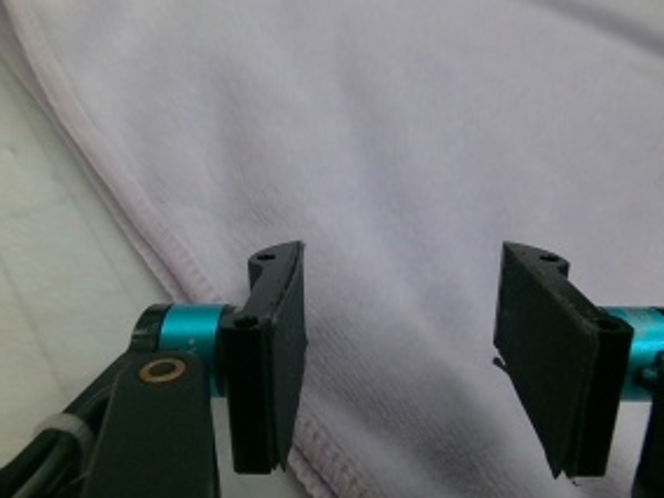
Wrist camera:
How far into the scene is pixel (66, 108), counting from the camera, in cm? Its depth is about 13.8 centimetres.
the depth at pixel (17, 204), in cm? Maybe 12.7 centimetres.
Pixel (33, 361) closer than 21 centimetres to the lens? Yes
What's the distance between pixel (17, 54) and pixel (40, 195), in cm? 5.7 centimetres or so.
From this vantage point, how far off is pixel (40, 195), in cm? I'd estimate 13.1 centimetres.
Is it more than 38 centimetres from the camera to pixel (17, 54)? No
